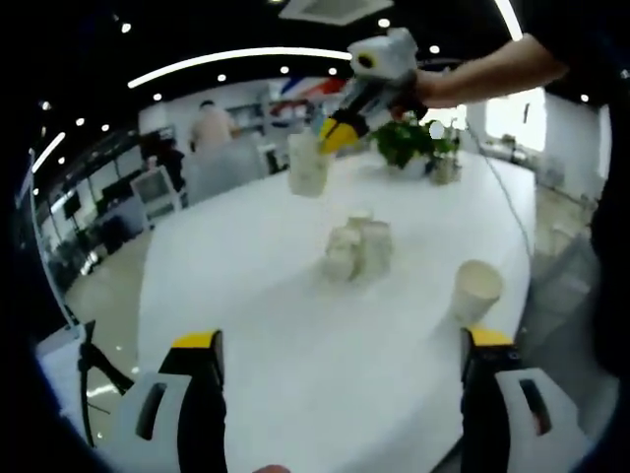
What depth does the camera see the point at 391,379 at? Answer: 21.6 cm.
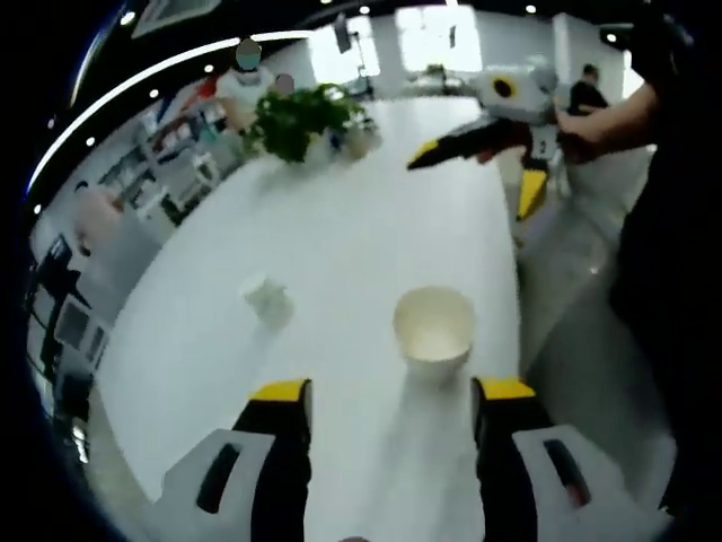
What depth does the camera see the green potted plant located at 299,120 at? Answer: 53.8 cm.
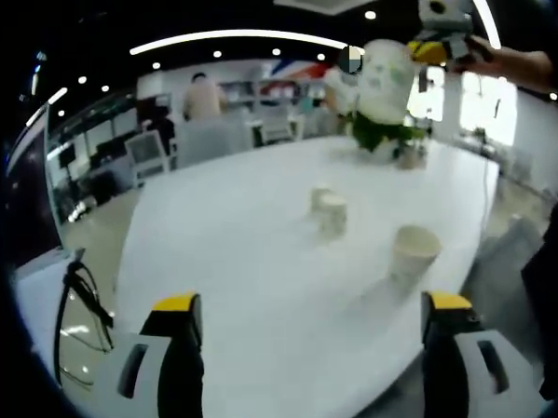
What depth does the camera see the lifted paper cup located at 384,75 at? Answer: 14.2 cm.
